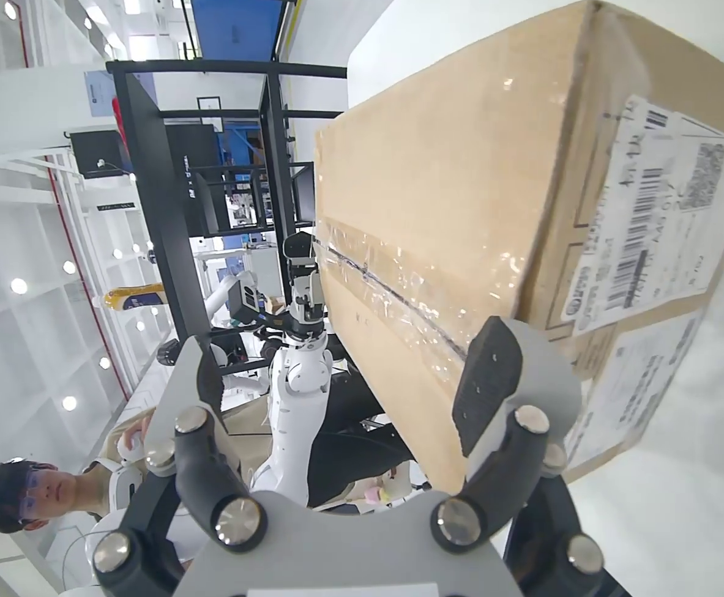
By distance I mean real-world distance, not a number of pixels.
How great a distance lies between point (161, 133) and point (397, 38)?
787 mm

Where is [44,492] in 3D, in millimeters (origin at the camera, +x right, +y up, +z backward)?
(-836, -506, -702)

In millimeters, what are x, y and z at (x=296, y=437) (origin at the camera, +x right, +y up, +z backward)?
(-129, -277, -571)

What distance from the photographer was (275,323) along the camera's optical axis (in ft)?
1.628

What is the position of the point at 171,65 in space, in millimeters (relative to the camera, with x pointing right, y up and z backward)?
(-430, 524, -648)

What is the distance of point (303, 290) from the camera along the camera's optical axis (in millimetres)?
473

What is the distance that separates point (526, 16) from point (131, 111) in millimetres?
810

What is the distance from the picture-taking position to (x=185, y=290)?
2.787 feet

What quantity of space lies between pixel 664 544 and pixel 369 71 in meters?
0.719

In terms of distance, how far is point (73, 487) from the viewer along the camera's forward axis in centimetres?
75.1

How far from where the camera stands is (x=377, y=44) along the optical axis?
19.25 inches

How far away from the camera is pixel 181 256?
868 mm

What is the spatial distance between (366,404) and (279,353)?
0.446 metres

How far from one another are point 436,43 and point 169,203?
0.802 metres

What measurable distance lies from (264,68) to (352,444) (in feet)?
3.299

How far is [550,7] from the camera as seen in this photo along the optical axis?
21.7 centimetres

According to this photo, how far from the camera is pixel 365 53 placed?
53.5cm

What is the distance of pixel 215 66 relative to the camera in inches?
26.91
